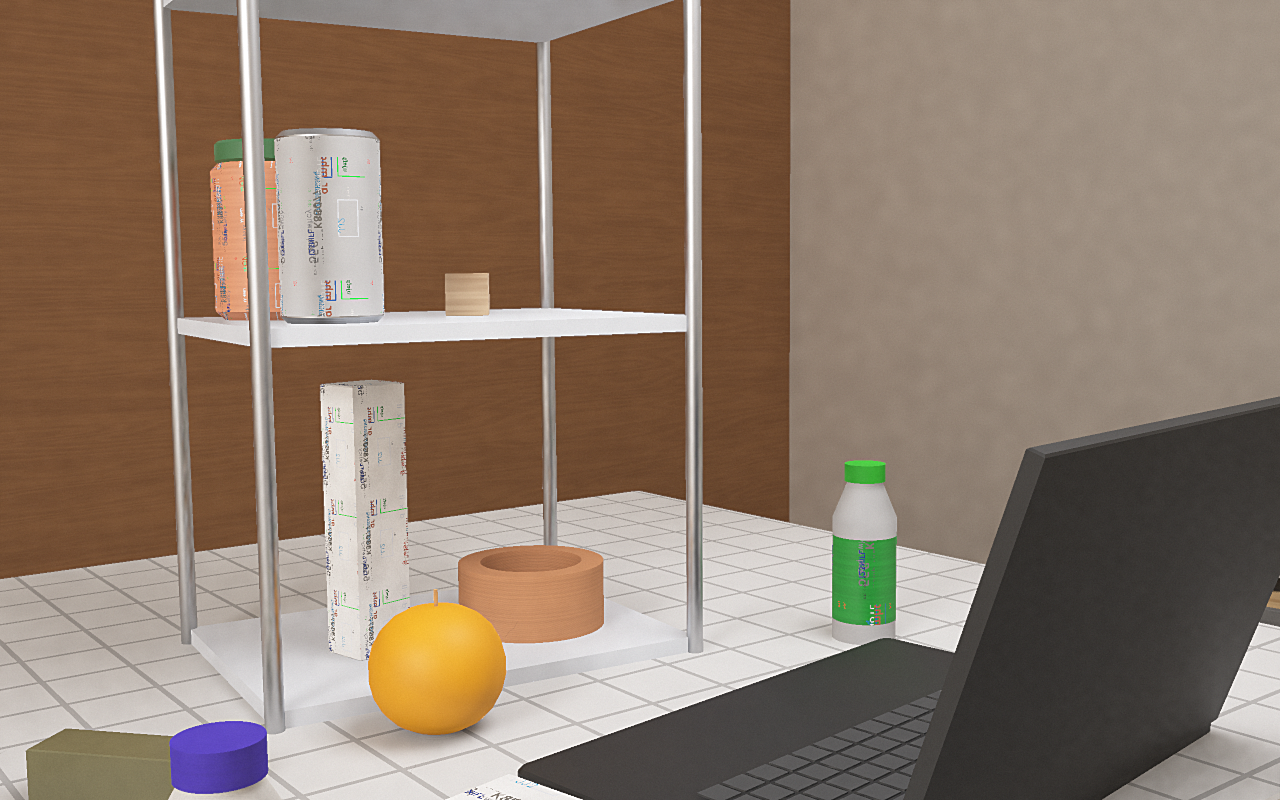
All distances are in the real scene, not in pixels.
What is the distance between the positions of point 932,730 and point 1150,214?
386.0 centimetres

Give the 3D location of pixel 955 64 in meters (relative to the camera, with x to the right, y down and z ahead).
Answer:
(1.069, -1.136, 4.460)

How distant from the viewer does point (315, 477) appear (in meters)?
3.642

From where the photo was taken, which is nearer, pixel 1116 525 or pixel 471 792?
pixel 1116 525

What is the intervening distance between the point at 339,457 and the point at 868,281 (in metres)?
4.048

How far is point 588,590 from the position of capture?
3.145 feet

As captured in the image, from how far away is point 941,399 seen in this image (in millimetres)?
4601

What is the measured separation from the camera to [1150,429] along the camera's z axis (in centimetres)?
53.4

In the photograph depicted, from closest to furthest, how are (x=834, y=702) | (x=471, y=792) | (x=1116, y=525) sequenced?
1. (x=1116, y=525)
2. (x=471, y=792)
3. (x=834, y=702)

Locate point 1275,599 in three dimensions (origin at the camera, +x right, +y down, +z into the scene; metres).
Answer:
(0.795, 0.249, 1.647)

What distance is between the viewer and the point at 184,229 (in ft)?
10.923

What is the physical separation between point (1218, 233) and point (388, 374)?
97.11 inches

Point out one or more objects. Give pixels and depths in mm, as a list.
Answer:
- block (99, 766): 682 mm
- bottle (864, 557): 960 mm

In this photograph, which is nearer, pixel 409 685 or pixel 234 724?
pixel 234 724

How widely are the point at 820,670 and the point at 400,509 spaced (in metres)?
0.308

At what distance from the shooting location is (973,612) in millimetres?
496

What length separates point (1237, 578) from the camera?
0.695 meters

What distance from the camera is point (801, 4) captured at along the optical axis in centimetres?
489.9
